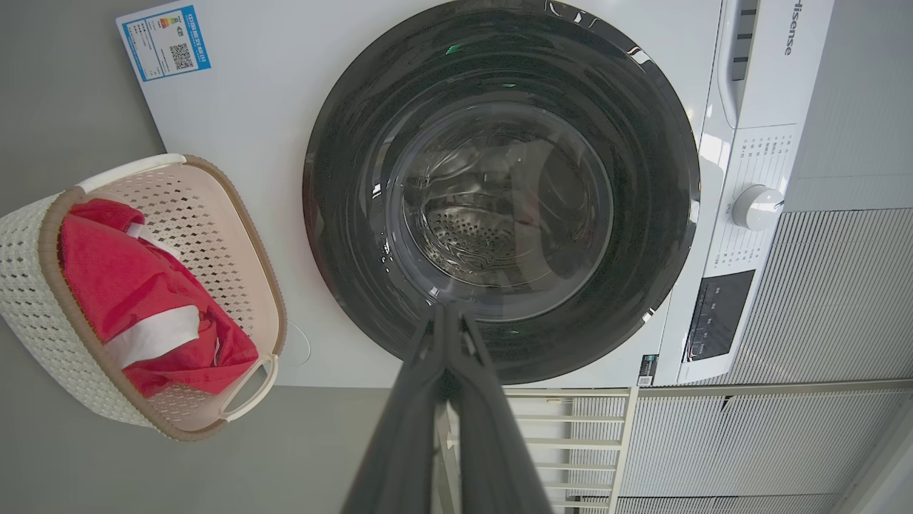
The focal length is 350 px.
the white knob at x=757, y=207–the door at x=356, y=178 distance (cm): 46
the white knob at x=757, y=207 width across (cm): 5
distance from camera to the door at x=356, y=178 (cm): 41
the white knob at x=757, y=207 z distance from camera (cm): 38
